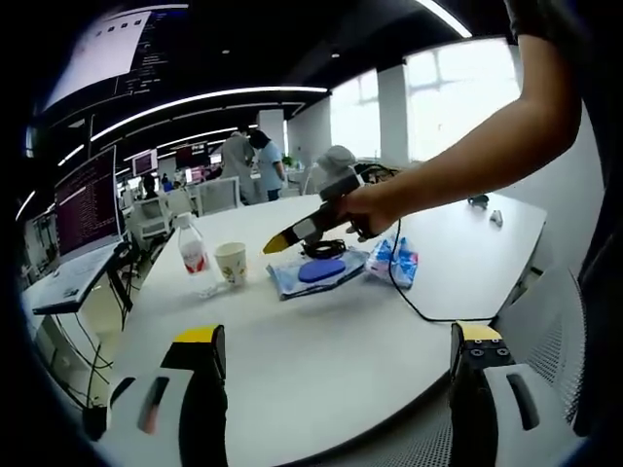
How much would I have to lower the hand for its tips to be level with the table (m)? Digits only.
0.15
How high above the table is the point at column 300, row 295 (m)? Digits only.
0.00
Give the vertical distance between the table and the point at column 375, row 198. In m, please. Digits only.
0.19
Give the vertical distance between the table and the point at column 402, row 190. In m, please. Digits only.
0.20
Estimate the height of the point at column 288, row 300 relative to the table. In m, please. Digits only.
0.00
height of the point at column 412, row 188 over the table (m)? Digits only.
0.20
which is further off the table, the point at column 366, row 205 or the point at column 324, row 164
point at column 324, row 164
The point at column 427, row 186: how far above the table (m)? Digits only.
0.21
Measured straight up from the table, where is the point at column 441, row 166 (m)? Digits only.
0.23
